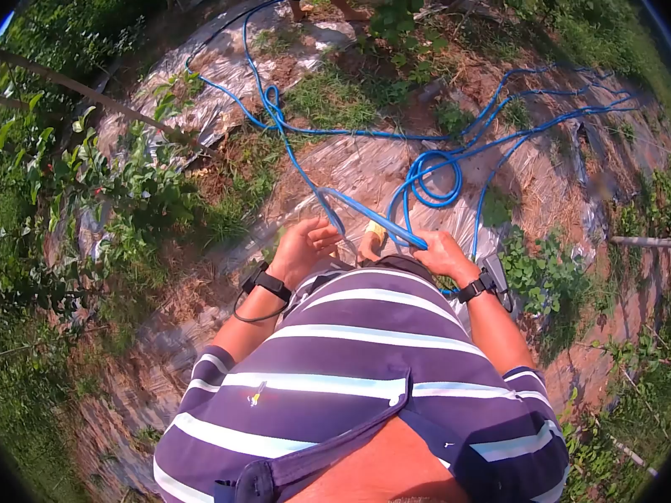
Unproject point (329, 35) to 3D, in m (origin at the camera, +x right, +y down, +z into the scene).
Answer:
(-0.037, -1.410, 1.255)

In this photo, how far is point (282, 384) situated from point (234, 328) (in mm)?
234

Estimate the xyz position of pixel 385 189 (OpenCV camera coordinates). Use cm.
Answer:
(25.7, -32.1, 130.1)

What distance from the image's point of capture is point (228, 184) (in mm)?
1290

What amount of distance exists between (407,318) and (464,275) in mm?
210

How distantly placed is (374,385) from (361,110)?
1.38m

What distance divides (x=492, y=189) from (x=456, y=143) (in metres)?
0.34

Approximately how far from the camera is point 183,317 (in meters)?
1.39

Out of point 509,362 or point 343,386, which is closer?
point 343,386

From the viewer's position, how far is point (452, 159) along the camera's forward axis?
4.224 feet

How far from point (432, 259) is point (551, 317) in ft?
5.05

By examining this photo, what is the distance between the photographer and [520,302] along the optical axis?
1.22 metres

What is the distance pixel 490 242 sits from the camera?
1.26m

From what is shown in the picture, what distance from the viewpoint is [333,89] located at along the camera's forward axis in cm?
126.5

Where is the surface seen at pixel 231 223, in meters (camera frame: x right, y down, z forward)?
(-0.545, -0.146, 1.281)

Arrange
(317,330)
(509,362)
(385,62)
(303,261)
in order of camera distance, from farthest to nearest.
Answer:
(385,62)
(303,261)
(509,362)
(317,330)

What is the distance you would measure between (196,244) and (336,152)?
0.93 metres

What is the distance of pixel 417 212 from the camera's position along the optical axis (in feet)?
4.31

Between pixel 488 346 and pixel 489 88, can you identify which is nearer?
pixel 488 346

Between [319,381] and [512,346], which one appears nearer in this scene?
[319,381]

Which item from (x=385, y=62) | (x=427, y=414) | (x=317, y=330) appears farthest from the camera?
(x=385, y=62)

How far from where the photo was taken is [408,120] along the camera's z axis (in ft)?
4.28

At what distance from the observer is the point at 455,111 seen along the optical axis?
45.62 inches
